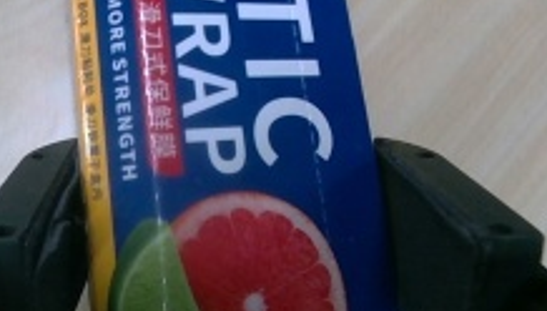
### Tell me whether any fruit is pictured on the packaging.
Yes, there is fruit pictured on the packaging.

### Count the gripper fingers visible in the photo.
Two gripper fingers.

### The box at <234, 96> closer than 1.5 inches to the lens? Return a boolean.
false

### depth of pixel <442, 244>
approximately 3.2 inches

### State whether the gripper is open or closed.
The gripper is open, with its fingers apart on either side of a box.

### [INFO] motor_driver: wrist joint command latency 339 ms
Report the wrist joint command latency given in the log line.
339 ms

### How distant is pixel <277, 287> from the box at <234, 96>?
approximately 1.2 inches

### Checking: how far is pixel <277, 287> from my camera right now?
approximately 3.3 inches

